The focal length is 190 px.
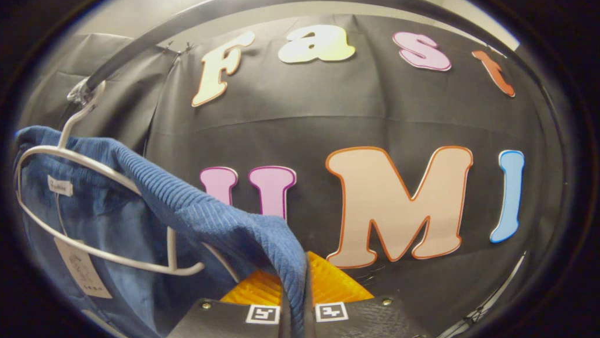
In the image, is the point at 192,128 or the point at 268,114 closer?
the point at 268,114

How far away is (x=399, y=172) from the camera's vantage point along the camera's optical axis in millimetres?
364

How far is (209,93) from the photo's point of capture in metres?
0.552

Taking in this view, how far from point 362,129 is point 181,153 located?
572 mm

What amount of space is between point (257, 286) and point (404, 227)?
0.375m

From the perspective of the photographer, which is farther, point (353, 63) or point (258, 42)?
point (258, 42)

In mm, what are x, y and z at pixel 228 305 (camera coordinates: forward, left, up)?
(56, 31, -67)

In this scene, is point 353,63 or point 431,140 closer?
point 431,140

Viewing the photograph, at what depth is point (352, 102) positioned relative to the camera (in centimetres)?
41.0

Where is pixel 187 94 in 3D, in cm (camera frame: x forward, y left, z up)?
(59.7, 44.9, 34.5)

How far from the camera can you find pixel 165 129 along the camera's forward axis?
579mm

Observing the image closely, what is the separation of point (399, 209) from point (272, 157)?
12.71 inches

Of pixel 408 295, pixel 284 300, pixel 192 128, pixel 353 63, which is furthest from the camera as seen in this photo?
pixel 192 128

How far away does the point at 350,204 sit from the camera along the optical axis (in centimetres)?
37.2

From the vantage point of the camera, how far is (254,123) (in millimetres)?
469

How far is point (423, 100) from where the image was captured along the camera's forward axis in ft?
1.233

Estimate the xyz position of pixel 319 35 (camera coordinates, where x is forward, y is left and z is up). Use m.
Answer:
(0.489, -0.071, 0.525)

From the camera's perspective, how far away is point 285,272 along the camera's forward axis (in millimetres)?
89

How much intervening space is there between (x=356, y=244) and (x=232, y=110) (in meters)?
0.521

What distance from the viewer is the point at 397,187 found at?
1.156ft

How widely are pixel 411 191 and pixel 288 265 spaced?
361mm

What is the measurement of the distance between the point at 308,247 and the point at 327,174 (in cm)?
19.7

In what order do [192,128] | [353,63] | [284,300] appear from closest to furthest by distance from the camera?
1. [284,300]
2. [353,63]
3. [192,128]
